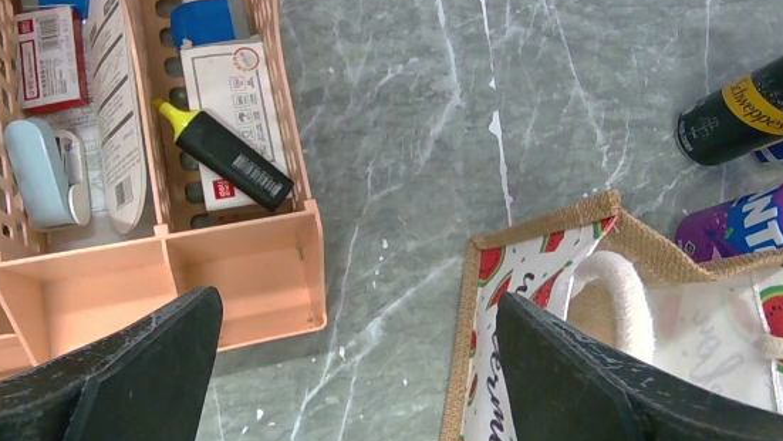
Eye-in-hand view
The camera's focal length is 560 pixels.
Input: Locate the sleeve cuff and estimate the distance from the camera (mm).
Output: There isn't a sleeve cuff in this view.
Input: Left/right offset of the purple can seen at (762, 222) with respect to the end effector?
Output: right by 267 mm
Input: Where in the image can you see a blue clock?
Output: I can't tell, because I don't see any blue clock.
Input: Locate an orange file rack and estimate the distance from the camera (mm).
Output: (265, 265), 379 mm
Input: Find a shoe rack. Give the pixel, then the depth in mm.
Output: I can't find the shoe rack in this picture.
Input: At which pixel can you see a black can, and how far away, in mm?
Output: (748, 108), 404 mm
